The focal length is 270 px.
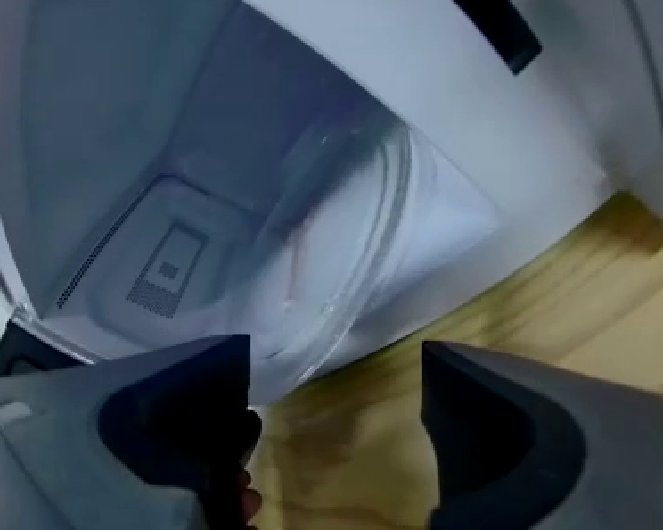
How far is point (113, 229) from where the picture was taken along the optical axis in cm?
25.6

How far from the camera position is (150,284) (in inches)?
11.14

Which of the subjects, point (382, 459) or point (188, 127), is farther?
point (188, 127)

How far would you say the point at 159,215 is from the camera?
321mm

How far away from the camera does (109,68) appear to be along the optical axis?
0.161 metres

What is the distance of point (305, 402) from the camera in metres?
0.214

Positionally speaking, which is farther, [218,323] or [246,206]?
[246,206]

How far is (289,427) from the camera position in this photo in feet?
0.721

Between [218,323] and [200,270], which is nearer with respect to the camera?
[218,323]

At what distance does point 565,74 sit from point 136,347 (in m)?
0.334

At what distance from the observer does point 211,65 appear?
9.48 inches

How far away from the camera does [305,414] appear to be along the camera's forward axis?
0.685 feet

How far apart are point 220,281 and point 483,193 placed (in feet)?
1.051

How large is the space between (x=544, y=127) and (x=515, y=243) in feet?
0.150

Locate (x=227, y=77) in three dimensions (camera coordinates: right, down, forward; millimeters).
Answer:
(-125, -213, 254)

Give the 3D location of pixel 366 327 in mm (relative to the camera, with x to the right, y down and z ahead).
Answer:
(17, 31, 135)

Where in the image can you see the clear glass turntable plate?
(343, 229)

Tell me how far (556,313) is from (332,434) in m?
0.157
